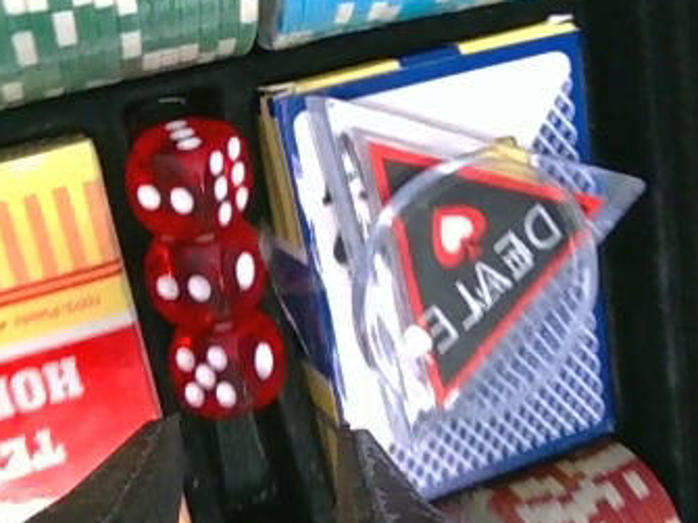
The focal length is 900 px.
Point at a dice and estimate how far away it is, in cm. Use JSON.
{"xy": [203, 271], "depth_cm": 16.7}
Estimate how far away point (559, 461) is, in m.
0.21
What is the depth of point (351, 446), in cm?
13.2
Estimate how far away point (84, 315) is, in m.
0.16
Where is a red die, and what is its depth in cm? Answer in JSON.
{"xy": [190, 178], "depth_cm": 15.8}
